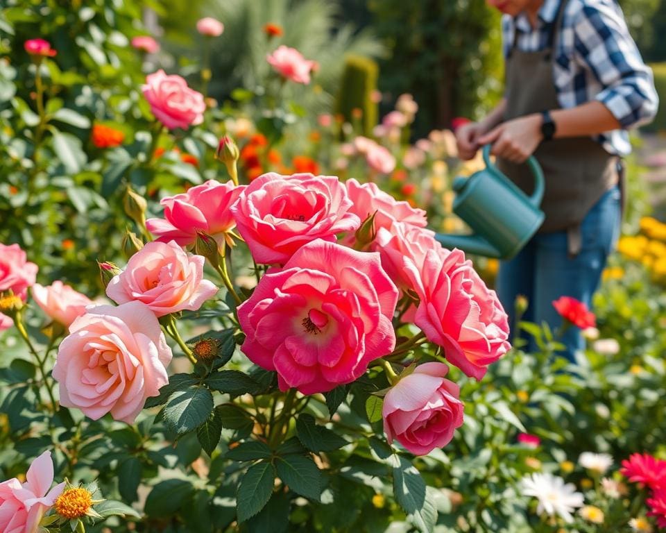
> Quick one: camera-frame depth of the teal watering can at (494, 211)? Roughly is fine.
Approximately 2.3 m.
